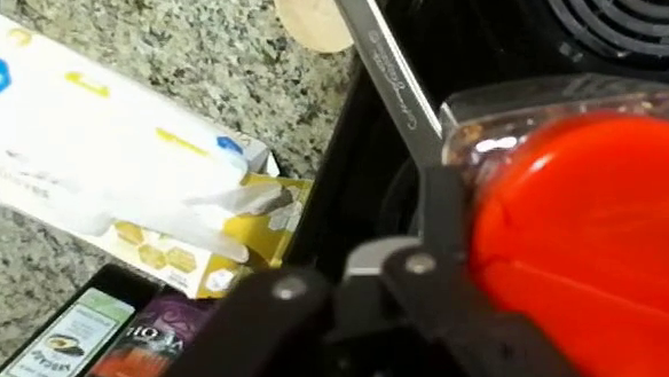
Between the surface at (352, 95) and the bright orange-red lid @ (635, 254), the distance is seventeen inches.
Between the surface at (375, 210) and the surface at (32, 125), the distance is ten inches.
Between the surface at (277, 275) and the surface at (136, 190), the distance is twenty-one inches.
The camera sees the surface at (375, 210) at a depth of twenty-four inches.
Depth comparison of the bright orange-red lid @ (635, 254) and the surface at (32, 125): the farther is the surface at (32, 125).
